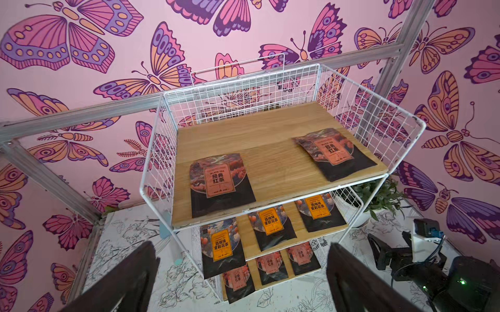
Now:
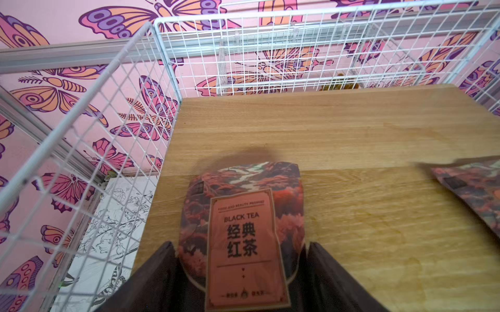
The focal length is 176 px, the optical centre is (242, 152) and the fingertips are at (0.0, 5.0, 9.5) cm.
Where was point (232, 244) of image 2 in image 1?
[215, 179]
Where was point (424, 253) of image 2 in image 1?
[288, 166]
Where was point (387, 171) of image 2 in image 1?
[279, 143]
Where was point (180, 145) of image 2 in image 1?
[183, 150]
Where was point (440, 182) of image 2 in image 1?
[297, 142]
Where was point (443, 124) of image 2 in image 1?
[307, 120]
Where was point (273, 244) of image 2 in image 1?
[230, 177]
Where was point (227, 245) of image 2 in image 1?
[212, 180]
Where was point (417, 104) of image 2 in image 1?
[298, 113]
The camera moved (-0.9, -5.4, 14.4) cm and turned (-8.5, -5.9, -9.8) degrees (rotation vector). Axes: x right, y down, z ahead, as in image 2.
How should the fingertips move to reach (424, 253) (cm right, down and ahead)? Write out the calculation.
Match in image 1: (288, 166)
Lens distortion: small
With the camera's turn undone = (288, 166) rotated by (8.5, 5.9, 9.8) degrees = (307, 149)
Disparity in x = 307 - 424 = -117 px
Pixels from centre = 307 - 242 = 65 px
Depth = (focal length * move right - pixels from centre * move ahead) / disparity = (176 * (-0.9) - 65 * 14.4) / (-117) = (-158.4 - 936) / (-117) = -1094.4 / (-117) = 9.4 cm
Right of the camera ~ 9.9 cm
Down from the camera ~ 5.0 cm
Offset = (right, down, depth) - fingertips = (9.9, 5.0, 9.4) - (0.0, 5.0, 9.5) = (9.9, 0.0, -0.1) cm
Between the fingers? no
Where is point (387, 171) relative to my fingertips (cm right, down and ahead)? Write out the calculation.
Match in image 1: (279, 143)
Lens distortion: small
With the camera's turn undone = (279, 143) rotated by (8.5, 5.9, 9.8) degrees = (302, 124)
Disparity in x = 302 - 387 = -85 px
Pixels from centre = 302 - 242 = 60 px
Depth = (focal length * move right - pixels from centre * move ahead) / disparity = (176 * (-0.9) - 60 * 14.4) / (-85) = (-158.4 - 864) / (-85) = -1022.4 / (-85) = 12.0 cm
Right of the camera = (x - centre x) * depth / focal length = (387 - 242) * 12.0 / 176 = 9.9 cm
Down from the camera = (y - centre y) * depth / focal length = (171 - 152) * 12.0 / 176 = 1.3 cm
Offset = (right, down, depth) - fingertips = (9.9, 1.3, 12.0) - (0.0, 5.0, 9.5) = (9.9, -3.7, 2.5) cm
Between the fingers? no
